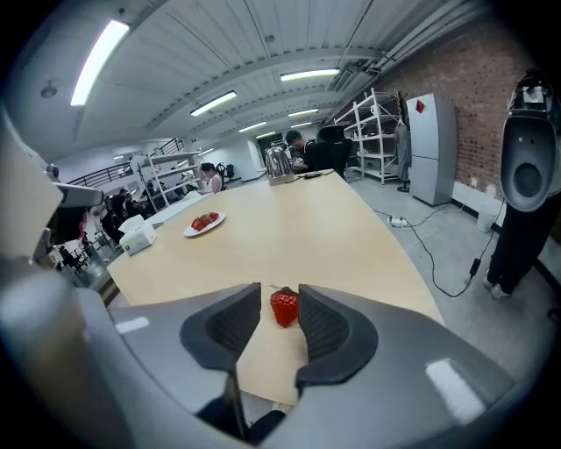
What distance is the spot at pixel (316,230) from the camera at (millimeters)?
256 mm.
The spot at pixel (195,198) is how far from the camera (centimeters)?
115.7 cm.
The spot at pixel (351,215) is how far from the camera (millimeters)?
271 mm.
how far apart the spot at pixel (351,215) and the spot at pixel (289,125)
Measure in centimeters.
576.8 cm.
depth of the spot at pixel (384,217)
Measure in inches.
56.0 in.
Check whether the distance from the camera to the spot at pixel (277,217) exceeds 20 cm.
Yep.
